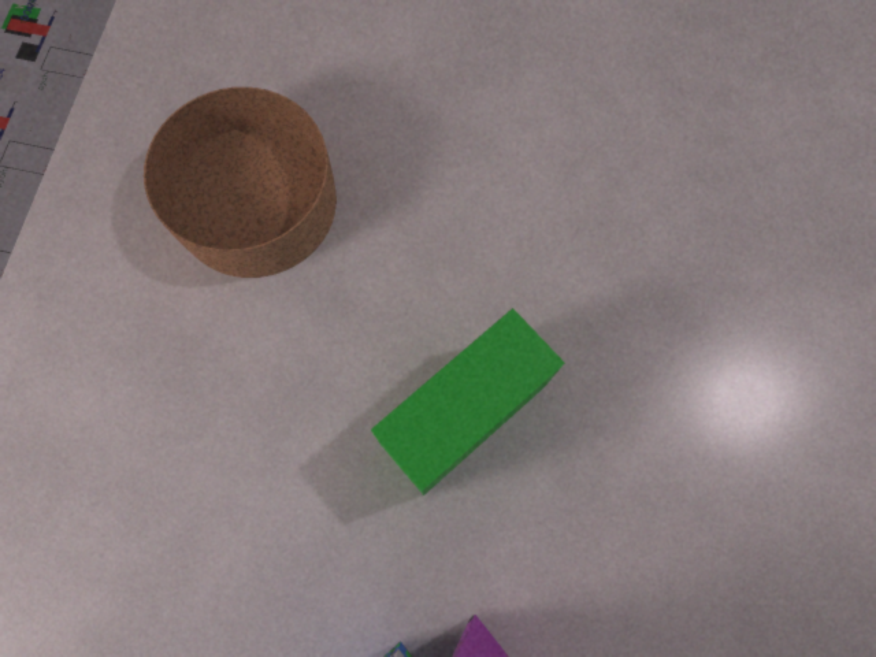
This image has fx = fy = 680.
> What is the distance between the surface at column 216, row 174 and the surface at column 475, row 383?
22.1 centimeters
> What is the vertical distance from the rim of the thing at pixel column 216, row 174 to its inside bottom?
3.9 centimeters
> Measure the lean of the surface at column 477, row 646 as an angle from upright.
15°
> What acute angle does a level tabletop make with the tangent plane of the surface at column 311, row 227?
89°
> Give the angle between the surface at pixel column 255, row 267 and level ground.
88°
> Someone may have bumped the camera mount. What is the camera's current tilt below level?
74°
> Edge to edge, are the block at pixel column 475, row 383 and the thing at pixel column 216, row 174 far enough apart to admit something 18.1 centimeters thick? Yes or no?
no
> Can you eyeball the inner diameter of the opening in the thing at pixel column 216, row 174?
10.2 centimeters
